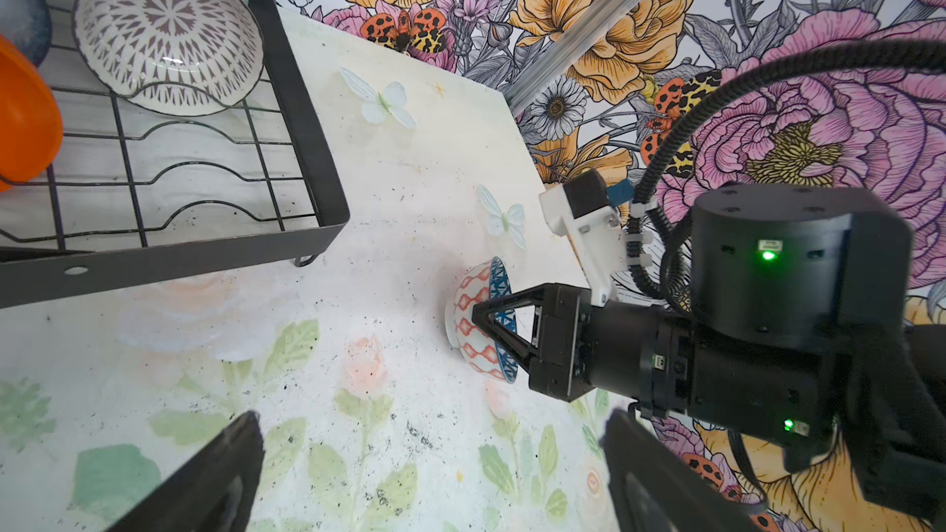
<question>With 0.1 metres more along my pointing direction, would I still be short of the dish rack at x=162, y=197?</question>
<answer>Yes.</answer>
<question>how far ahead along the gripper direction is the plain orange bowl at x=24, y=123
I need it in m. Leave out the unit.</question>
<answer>0.136</answer>
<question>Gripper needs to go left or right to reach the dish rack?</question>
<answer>left</answer>
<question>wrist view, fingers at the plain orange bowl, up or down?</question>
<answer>up</answer>
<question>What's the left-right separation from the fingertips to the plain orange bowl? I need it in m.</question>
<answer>left: 0.229</answer>
